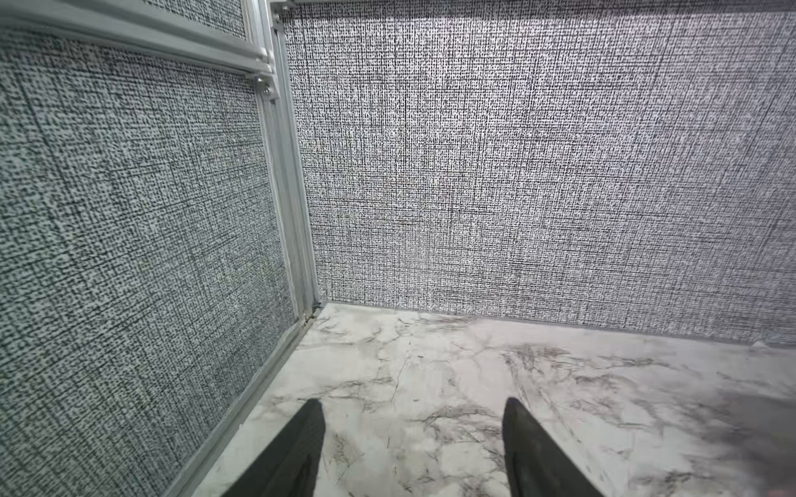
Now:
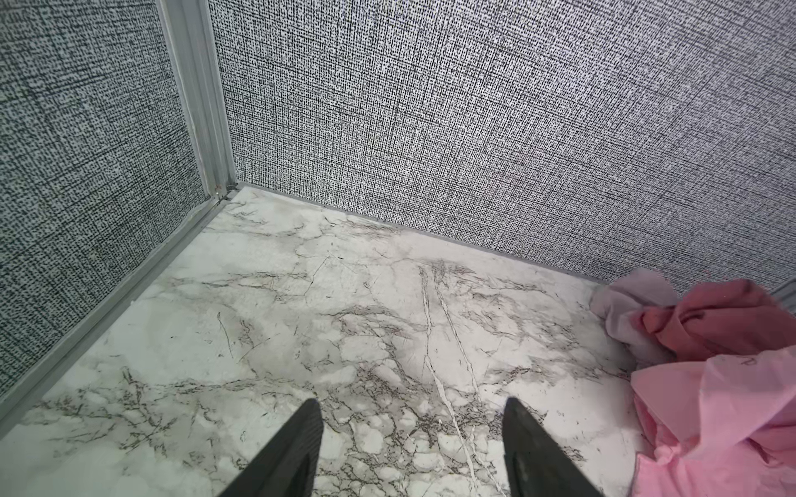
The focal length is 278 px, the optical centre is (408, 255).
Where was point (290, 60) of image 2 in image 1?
[361, 195]
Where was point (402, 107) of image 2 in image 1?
[456, 207]
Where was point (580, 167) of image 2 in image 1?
[654, 218]
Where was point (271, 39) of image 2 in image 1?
[346, 184]
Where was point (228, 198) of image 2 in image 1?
[314, 316]
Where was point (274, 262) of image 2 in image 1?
[358, 370]
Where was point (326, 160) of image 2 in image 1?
[394, 266]
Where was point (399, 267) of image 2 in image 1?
[482, 358]
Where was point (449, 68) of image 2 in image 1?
[493, 166]
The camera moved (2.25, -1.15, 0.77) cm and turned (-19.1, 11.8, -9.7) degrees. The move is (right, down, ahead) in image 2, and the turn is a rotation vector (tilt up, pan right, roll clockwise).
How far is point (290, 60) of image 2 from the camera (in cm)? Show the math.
Match in image 1: (361, 195)
Lens distortion: small, but non-square pixels can throw off triangulation
Depth by eye ~ 40.5 cm
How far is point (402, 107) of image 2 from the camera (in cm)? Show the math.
Match in image 1: (456, 207)
Lens distortion: small, but non-square pixels can throw off triangulation
Depth by eye ~ 44.0 cm
